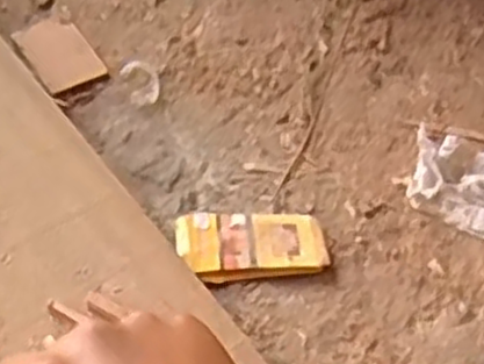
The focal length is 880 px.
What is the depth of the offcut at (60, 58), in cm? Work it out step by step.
Endpoints: (39, 21), (82, 86)
Actual span: about 7.8 cm
Span in the image = sqrt((82 - 39)^2 + (86 - 21)^2) = 78 px
Depth = focal length * actual span / span in the image = 880 * 7.8 / 78 = 88.0 cm
